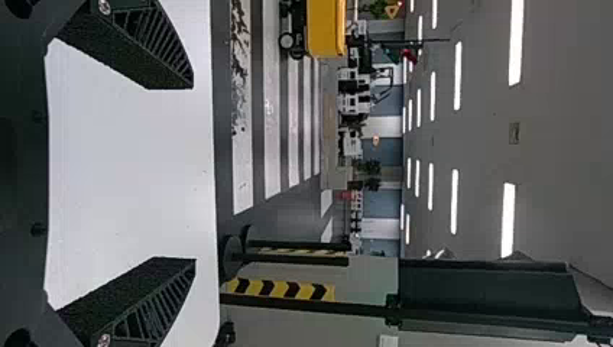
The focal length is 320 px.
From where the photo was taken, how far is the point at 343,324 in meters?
2.174

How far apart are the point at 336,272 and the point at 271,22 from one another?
2541 mm

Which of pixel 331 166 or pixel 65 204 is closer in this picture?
pixel 65 204

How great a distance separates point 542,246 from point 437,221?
4.479 metres

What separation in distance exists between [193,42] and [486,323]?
1.438 meters

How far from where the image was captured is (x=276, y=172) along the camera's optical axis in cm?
353.9

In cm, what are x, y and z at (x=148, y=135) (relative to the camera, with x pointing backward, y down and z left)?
(-40.3, -4.8, 21.0)

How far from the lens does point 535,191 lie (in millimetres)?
3149

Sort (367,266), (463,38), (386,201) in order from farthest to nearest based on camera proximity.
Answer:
(386,201) → (463,38) → (367,266)

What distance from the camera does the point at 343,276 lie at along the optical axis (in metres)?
2.363

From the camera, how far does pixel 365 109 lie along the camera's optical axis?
974.2 cm

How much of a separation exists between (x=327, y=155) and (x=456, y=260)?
5.658 meters

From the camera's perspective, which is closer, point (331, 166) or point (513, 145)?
point (513, 145)

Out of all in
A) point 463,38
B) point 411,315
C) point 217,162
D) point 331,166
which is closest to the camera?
point 411,315

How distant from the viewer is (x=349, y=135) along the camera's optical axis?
8982 mm

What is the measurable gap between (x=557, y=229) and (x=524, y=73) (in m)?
1.731

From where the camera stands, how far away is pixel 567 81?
8.801ft

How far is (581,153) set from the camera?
8.156ft

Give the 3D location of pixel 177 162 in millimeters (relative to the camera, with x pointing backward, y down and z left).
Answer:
(-464, -14, 199)

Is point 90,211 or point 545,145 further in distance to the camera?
point 545,145

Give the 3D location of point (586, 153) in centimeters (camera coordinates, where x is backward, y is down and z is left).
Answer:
(-243.6, -14.3, -215.1)

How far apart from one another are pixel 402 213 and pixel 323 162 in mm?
7671

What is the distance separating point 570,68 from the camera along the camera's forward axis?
2657 millimetres
